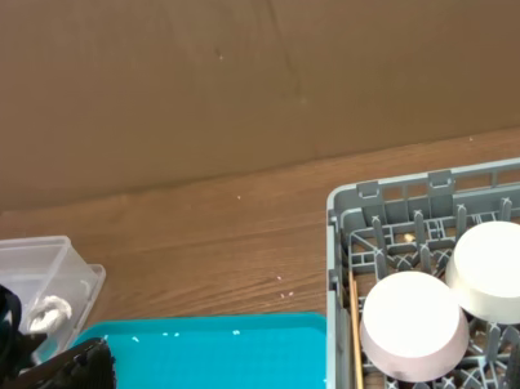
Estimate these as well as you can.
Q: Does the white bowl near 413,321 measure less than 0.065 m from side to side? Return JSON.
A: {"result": false}
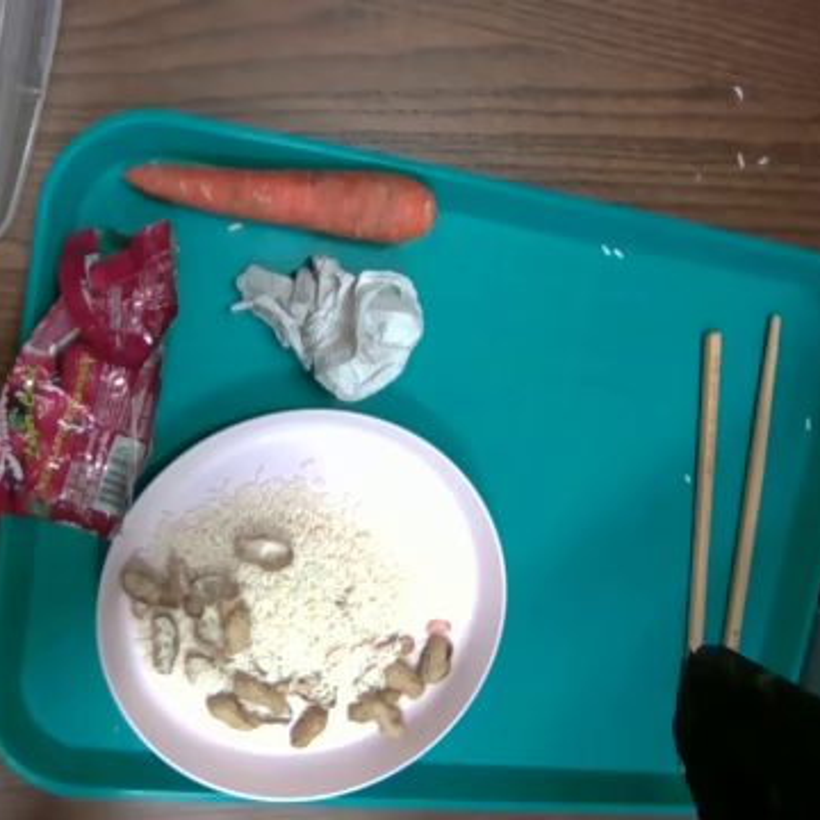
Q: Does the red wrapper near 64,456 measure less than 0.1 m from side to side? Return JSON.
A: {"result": true}
